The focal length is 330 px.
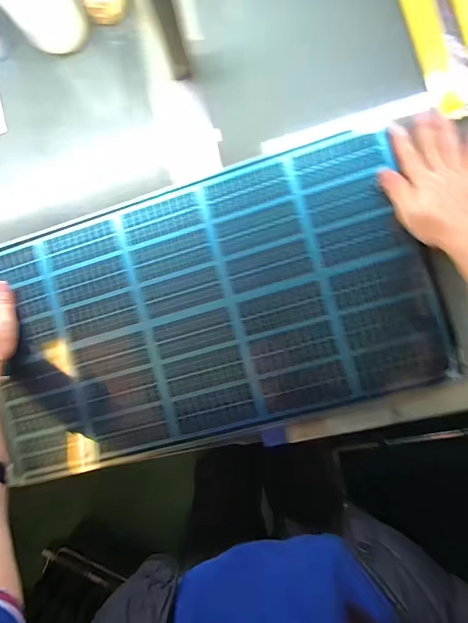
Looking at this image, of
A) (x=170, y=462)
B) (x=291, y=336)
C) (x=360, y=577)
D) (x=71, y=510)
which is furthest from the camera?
(x=170, y=462)

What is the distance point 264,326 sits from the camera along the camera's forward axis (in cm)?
41.4

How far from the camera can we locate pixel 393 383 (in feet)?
1.353

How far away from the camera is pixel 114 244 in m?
0.431

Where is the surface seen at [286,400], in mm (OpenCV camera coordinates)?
(65, 111, 414)

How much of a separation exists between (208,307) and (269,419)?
0.162 m

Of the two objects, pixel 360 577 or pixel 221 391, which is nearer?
pixel 360 577

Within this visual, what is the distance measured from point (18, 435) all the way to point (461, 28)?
773mm

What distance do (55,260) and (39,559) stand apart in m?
1.292

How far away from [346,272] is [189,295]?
19.8 cm

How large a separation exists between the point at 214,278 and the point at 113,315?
5.77 inches

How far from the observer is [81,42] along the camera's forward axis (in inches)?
16.86

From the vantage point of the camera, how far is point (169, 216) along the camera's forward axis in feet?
1.395

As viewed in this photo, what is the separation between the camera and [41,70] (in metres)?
0.437

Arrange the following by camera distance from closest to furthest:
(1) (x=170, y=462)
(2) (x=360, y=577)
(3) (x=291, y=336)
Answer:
1. (2) (x=360, y=577)
2. (3) (x=291, y=336)
3. (1) (x=170, y=462)

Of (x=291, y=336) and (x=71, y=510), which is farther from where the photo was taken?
(x=71, y=510)

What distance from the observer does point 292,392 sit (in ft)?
1.355

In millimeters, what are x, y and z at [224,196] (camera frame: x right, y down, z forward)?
(-13, -149, 418)

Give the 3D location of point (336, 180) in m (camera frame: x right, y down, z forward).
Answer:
(0.125, -0.163, 0.410)

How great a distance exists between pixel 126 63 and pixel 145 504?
1587mm

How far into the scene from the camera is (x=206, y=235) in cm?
42.0

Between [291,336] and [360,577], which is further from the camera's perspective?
[291,336]

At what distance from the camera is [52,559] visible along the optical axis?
1.090 metres
